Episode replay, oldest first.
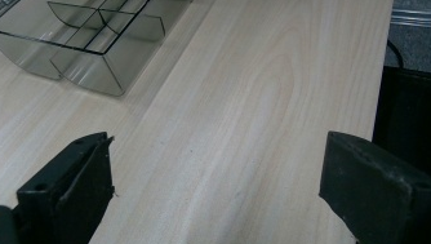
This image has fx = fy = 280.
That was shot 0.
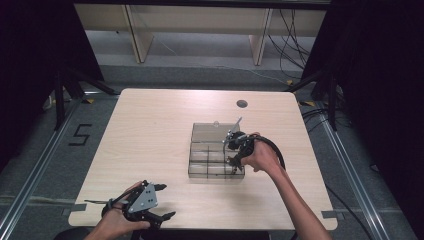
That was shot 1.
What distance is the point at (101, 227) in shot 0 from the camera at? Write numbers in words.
fifteen centimetres

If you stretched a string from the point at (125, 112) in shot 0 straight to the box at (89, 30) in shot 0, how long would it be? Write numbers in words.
eleven centimetres

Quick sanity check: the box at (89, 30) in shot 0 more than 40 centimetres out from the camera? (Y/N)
N

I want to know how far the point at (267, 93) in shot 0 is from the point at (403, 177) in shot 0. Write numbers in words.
twelve centimetres

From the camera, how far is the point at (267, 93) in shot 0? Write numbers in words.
nineteen centimetres

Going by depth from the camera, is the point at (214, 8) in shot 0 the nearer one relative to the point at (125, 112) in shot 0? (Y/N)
N

